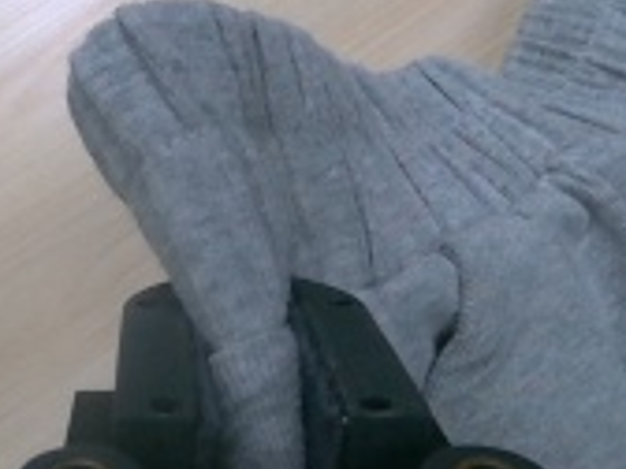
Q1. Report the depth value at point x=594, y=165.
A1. 9.4 inches

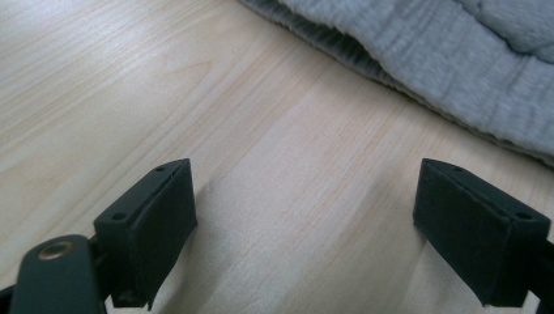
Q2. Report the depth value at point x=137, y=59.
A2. 5.6 inches

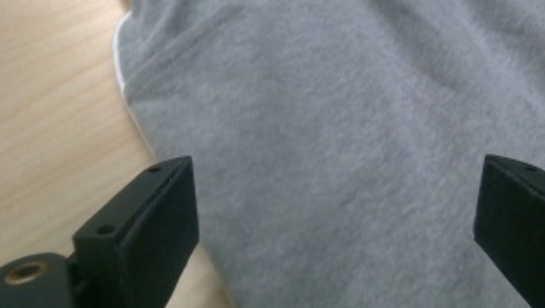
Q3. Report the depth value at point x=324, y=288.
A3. 5.1 inches

